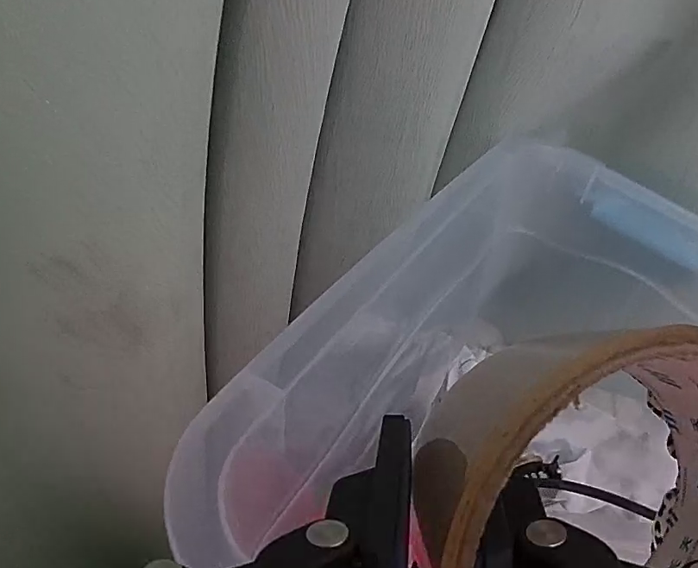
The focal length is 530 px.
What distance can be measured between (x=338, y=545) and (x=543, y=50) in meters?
0.229

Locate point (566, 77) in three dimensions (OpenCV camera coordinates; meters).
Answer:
(0.102, -0.100, 0.224)

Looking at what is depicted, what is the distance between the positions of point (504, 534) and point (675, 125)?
0.225 metres

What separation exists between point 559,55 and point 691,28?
6.6 centimetres

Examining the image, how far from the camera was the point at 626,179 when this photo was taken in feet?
0.764

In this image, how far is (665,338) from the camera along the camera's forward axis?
3.05 inches

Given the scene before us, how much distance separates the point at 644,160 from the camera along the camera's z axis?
0.762ft

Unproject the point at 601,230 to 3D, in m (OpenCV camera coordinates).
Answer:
(0.132, -0.029, 0.254)

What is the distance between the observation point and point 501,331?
1.035 feet

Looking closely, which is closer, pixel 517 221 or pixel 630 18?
pixel 630 18

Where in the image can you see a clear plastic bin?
[343, 325]

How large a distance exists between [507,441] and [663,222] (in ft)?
0.715

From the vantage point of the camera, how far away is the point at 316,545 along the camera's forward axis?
0.255ft

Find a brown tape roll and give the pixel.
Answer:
(637, 480)

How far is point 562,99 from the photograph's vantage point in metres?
0.231

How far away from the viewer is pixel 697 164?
0.727 feet

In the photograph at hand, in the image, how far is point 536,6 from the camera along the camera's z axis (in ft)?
0.686
